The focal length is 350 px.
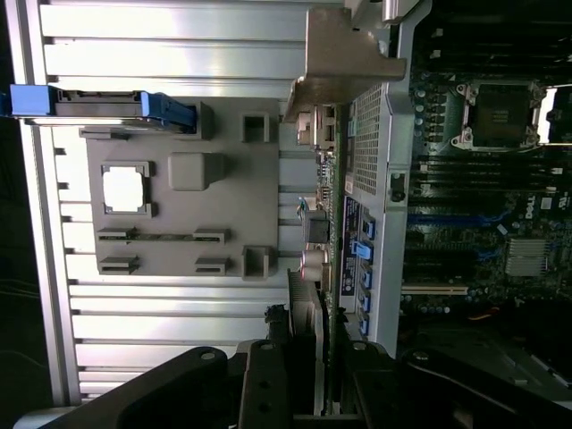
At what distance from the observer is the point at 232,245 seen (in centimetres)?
42.1

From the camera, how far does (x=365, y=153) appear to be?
1.011ft

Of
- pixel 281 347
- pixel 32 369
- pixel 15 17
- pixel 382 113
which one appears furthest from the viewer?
pixel 32 369

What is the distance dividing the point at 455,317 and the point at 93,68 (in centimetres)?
50.6

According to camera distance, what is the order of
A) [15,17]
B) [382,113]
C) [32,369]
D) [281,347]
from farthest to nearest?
1. [32,369]
2. [15,17]
3. [382,113]
4. [281,347]

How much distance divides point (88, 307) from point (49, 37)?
31.9 cm

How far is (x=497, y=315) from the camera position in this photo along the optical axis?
1.224ft

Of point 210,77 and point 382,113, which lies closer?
point 382,113

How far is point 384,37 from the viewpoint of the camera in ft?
0.792

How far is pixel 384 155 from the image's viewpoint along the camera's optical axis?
24.9 cm

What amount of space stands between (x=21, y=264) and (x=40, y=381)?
490mm

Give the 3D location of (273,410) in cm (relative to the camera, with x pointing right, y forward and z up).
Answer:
(-0.3, 7.6, -4.2)

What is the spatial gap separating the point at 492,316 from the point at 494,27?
30.5 cm

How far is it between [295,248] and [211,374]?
0.333 meters

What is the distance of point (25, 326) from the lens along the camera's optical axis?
1360mm

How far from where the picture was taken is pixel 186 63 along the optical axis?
0.388 meters

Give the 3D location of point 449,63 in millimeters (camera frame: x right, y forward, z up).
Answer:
(173, 368, 164)

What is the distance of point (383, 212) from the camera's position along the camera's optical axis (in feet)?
0.822

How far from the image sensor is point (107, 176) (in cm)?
38.9

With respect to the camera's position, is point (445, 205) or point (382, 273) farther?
point (445, 205)

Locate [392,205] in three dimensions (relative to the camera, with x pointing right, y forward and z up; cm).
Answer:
(7.6, 24.8, 1.0)

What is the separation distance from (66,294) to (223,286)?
0.199 m
